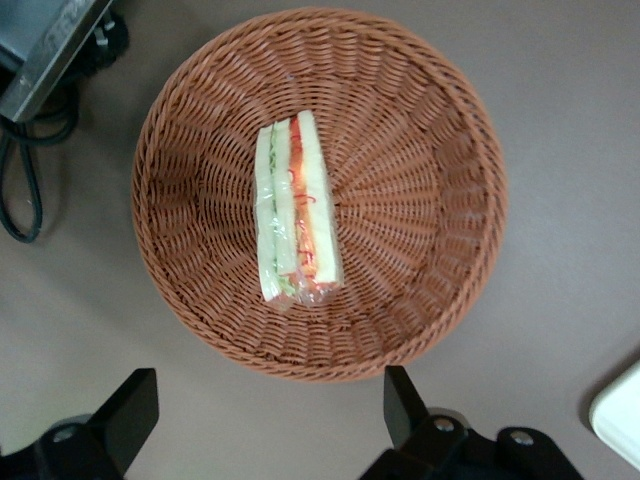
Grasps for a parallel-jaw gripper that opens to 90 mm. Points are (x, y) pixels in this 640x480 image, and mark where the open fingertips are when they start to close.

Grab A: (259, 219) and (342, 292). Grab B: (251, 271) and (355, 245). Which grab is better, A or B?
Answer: B

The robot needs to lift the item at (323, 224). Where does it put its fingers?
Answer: [[244, 261], [350, 216]]

